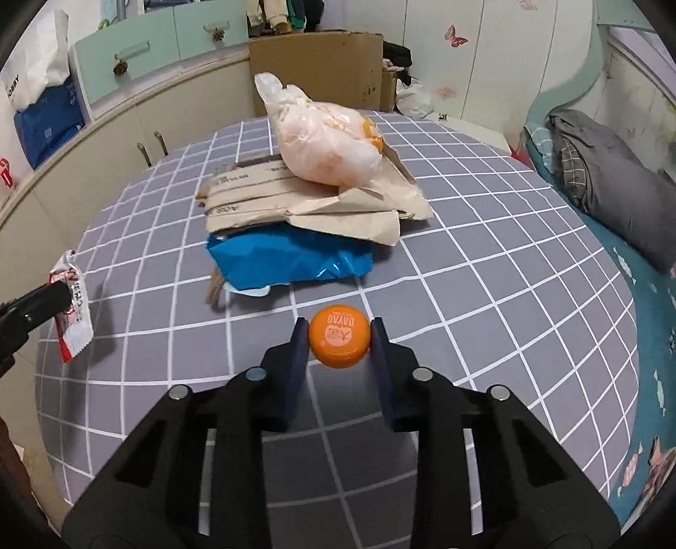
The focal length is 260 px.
Can you tell how far the blue wrapper at (287, 258) is from the camera? A rough figure will do. Use a full sentence.

From the viewpoint of this photo, the blue wrapper at (287, 258) is 12 cm away.

The orange bottle cap at (339, 341): more than 4.6 cm from the lens or not? Answer yes or no.

yes

In this picture, how far from the camera is pixel (339, 264)? A rough figure will do. Use a full sentence.

The scene depth at pixel (339, 264) is 14 cm.

Which has the larger distance to the camera, pixel (410, 163) or pixel (246, 316)? Use a full sentence.

Of the pair pixel (410, 163) and pixel (246, 316), the one farther out is pixel (410, 163).

Is pixel (351, 319) in excess of 15 cm from the lens? Answer yes or no.

no

Pixel (167, 207) and pixel (213, 60): which of them is farther from the lens? Use a full sentence.

Of the two, pixel (167, 207) and pixel (213, 60), the farther is pixel (213, 60).

Length of the straight line joining pixel (339, 264) and the orange bottle cap at (339, 341)? A rough figure will do. Use a full sentence.

The real-world distance between pixel (339, 264) and the orange bottle cap at (339, 341) is approximately 4 cm.

Less than 30 cm from the camera: is that where pixel (257, 192) is? Answer yes or no.

yes

